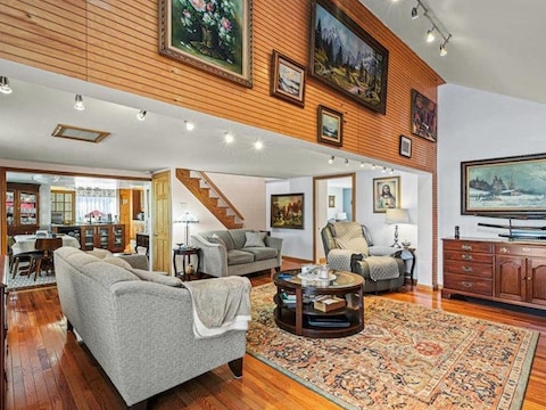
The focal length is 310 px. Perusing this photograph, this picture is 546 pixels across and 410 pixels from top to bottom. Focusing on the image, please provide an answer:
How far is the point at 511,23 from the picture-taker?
2.53m

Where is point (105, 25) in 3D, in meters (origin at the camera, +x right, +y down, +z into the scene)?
(-0.88, -0.94, 1.60)

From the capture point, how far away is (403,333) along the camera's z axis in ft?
10.8

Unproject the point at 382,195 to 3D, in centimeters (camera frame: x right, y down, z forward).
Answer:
(224, -19, 632)

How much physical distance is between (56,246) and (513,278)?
727 cm

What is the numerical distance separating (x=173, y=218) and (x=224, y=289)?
4404 millimetres

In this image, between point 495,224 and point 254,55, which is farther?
point 495,224

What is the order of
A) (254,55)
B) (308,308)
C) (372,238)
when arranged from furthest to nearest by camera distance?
(372,238)
(308,308)
(254,55)

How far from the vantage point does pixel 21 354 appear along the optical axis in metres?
2.72

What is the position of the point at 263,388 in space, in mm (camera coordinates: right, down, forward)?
(-74, 1376, 2271)

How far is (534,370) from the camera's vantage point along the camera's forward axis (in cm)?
258

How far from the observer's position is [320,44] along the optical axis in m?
2.89

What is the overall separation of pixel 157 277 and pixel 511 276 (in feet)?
14.7

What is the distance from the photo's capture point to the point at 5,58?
1297 mm

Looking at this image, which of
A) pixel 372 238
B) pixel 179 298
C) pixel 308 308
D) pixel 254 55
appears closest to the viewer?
pixel 179 298

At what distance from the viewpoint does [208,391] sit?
2241mm

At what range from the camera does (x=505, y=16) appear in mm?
2469

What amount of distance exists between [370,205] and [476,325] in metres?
3.33

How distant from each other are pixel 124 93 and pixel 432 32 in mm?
3236

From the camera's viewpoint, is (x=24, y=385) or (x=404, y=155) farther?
(x=404, y=155)

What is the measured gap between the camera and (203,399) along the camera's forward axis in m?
2.14

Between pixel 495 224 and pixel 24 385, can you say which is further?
pixel 495 224

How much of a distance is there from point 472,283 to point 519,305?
59 cm
